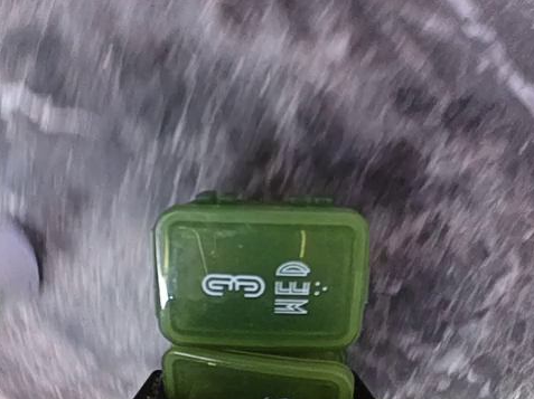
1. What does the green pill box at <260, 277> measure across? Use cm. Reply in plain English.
It's about 2.9 cm across.
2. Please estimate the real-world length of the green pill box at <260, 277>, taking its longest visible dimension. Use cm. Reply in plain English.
around 4.2 cm
